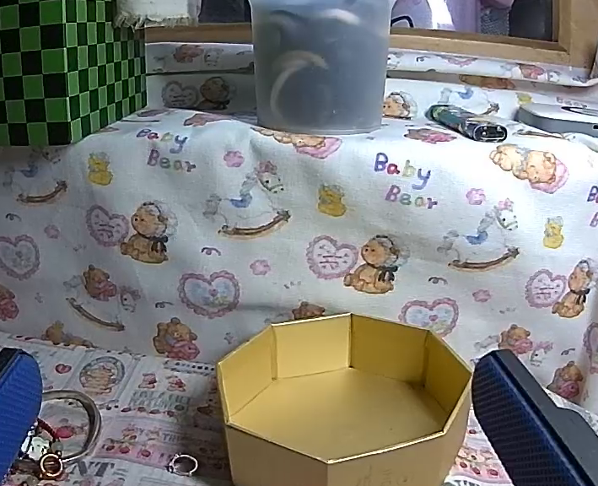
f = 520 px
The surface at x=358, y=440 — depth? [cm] approximately 24.5cm
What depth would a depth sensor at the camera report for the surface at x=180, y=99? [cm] approximately 36.4cm
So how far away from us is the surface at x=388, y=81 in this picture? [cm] approximately 35.9cm
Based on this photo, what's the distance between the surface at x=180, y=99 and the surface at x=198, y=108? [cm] approximately 1.6cm
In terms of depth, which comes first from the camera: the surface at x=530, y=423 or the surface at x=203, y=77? the surface at x=530, y=423
